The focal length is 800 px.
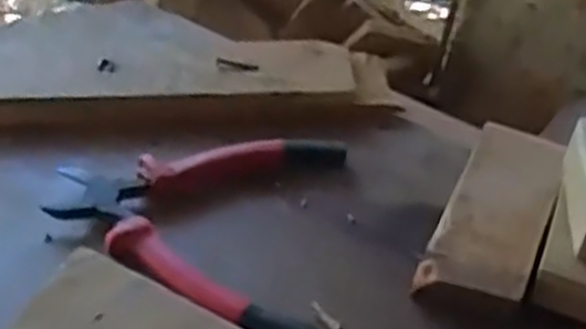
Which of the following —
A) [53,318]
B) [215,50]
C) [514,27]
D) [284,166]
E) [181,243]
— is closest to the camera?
[53,318]

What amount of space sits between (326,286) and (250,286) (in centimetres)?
4.4

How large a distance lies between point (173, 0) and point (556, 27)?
34.3 cm

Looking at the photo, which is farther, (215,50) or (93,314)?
(215,50)

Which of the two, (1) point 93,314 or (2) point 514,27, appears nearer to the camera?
(1) point 93,314

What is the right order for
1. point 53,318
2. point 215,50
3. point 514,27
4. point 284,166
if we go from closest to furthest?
point 53,318, point 284,166, point 215,50, point 514,27

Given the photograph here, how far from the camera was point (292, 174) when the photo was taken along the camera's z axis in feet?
1.679

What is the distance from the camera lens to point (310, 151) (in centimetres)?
51.6

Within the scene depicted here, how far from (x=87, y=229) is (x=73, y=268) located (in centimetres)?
4.6

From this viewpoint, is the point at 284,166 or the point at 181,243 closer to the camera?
the point at 181,243

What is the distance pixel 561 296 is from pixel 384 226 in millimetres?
111

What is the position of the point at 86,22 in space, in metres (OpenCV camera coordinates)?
(-0.153, -0.105, 0.605)

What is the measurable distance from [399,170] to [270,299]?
136 millimetres

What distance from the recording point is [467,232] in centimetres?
45.2

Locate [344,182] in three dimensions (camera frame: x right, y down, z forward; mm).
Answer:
(33, 12, 513)

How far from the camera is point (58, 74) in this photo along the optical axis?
0.536 metres

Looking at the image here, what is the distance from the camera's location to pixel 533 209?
18.51 inches

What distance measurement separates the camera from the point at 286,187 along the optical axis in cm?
50.6

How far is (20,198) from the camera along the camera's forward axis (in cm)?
48.3

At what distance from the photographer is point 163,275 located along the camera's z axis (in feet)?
1.432

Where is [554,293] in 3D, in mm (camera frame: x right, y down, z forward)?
(143, 70, 435)

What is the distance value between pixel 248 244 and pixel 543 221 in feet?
0.563

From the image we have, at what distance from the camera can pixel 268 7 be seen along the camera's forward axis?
0.688 metres
